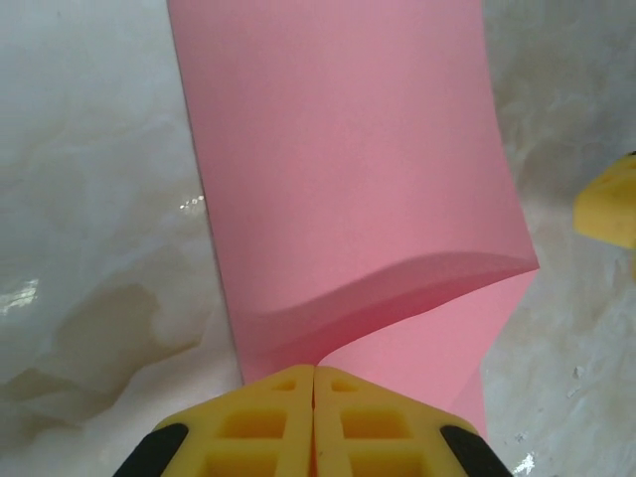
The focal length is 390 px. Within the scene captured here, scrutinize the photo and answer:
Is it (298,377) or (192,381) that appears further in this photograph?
(192,381)

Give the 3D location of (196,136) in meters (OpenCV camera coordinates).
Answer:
(-0.031, -0.028, 0.105)

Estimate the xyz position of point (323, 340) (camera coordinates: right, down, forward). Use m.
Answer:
(0.004, 0.032, 0.127)

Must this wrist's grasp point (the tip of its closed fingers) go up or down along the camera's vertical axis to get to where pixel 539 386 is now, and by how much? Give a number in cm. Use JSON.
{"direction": "down", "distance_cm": 3.3}

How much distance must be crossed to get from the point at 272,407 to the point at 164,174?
0.216 ft

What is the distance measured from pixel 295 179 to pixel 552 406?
0.552 ft

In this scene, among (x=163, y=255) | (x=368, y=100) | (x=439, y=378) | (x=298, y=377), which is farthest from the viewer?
(x=439, y=378)

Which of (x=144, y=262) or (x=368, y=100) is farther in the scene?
(x=368, y=100)

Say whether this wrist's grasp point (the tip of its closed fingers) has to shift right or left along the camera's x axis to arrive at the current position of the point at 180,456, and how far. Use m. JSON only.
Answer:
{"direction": "left", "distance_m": 0.019}

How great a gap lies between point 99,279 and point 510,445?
180mm

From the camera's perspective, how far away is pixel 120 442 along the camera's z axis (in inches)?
4.05

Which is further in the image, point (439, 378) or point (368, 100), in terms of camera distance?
point (439, 378)

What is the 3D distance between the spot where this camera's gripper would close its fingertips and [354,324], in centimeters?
4.1

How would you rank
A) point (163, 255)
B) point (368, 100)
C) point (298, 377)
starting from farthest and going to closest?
point (368, 100)
point (163, 255)
point (298, 377)

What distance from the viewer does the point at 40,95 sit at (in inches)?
3.53

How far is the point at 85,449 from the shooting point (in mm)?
99

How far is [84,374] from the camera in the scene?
9.8 centimetres

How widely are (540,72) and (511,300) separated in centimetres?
9.8

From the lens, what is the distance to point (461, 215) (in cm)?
15.0

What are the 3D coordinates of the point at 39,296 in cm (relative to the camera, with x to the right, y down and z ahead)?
(-6.5, 1.3, 9.3)

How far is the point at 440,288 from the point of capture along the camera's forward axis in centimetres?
14.7

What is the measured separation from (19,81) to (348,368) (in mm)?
120

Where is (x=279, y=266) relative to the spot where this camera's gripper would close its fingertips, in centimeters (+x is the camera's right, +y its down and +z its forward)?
(-1.0, -2.7, 2.4)

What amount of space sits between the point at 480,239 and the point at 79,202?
13.8 centimetres

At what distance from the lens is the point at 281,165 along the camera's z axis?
116 mm

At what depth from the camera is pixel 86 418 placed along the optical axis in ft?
0.325

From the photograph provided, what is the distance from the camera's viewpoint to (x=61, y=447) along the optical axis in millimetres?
97
